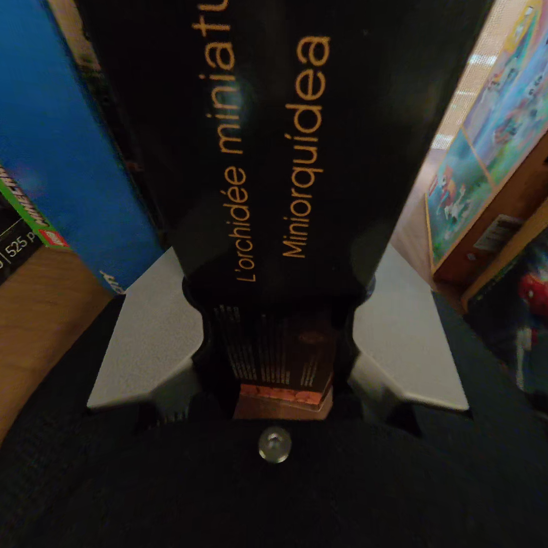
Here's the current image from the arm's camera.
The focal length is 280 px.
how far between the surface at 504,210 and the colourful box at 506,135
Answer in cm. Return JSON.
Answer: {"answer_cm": 5.3}
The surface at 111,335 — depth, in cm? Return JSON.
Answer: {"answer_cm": 7.6}
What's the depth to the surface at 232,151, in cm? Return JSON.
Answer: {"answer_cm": 5.5}
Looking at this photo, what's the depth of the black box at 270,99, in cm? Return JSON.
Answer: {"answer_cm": 4.7}
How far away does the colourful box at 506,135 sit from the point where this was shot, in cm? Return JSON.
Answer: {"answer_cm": 18.2}
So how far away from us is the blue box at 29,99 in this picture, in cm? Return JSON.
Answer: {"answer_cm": 9.0}
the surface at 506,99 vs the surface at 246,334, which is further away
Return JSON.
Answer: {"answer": "surface at 506,99"}
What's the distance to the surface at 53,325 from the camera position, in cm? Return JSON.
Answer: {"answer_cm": 21.6}
